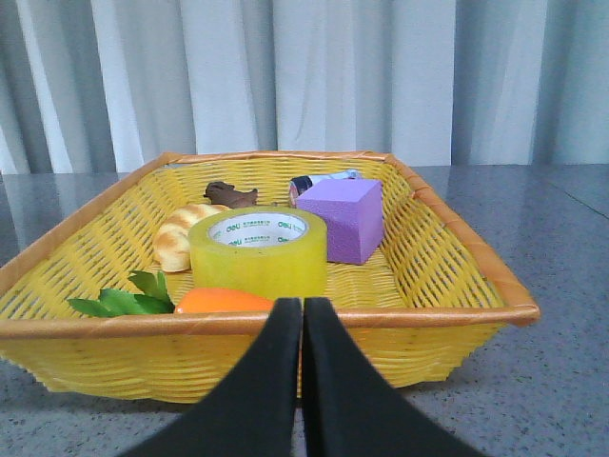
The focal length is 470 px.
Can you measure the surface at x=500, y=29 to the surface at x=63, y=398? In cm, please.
68.2 cm

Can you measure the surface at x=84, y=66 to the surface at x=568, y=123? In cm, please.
74.9 cm

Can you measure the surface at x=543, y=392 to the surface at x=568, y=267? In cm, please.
18.4 cm

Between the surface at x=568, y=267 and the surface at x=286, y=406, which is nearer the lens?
the surface at x=286, y=406

